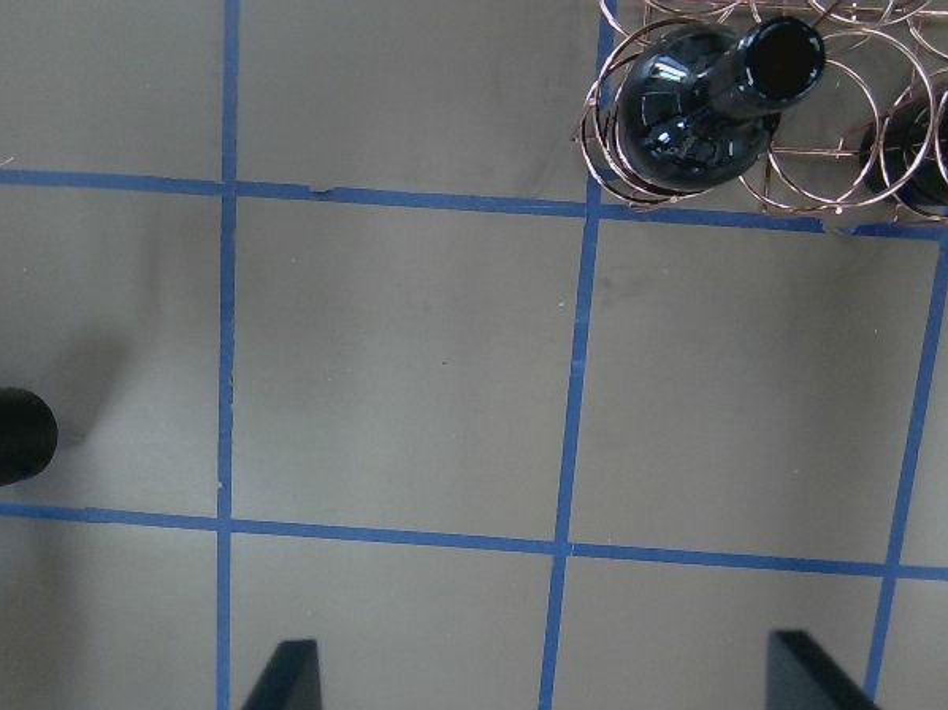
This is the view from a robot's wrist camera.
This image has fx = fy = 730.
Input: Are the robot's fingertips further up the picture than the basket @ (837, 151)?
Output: no
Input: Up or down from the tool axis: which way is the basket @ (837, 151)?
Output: up
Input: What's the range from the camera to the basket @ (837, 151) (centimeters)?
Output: 47.7 cm
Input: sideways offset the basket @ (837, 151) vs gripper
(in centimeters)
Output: 21.8 cm right
